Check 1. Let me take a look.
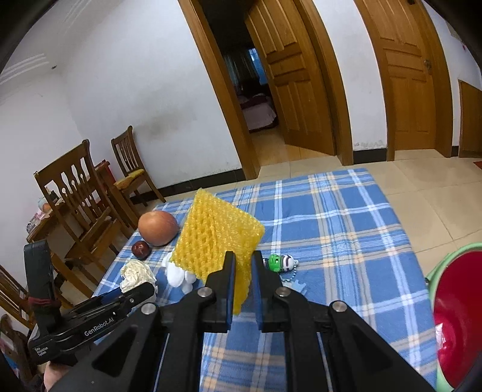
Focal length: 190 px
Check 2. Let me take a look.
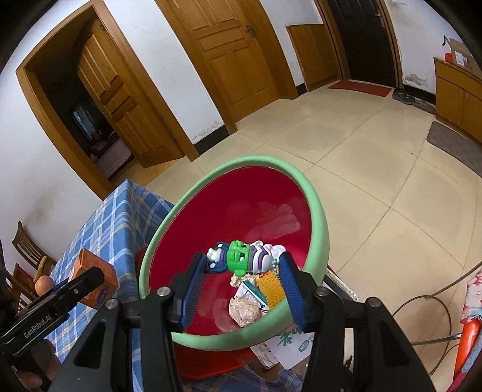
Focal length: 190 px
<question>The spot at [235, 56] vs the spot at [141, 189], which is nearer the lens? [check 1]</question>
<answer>spot at [141, 189]</answer>
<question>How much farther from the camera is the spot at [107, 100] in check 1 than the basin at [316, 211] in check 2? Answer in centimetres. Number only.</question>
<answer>117</answer>
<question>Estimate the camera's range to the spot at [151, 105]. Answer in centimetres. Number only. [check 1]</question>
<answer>136</answer>
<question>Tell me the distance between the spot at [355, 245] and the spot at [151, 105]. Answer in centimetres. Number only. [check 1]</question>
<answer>181</answer>
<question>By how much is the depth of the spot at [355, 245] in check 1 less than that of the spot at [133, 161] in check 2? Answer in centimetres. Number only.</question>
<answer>253</answer>
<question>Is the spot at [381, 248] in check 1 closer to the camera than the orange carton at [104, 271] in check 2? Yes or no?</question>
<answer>no</answer>
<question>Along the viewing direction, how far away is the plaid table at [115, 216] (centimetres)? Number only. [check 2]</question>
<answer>31</answer>
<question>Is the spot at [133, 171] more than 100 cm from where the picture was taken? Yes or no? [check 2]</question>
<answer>yes</answer>
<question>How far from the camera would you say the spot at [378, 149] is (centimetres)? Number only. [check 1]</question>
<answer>120</answer>
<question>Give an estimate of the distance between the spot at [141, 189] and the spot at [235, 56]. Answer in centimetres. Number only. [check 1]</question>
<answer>303</answer>
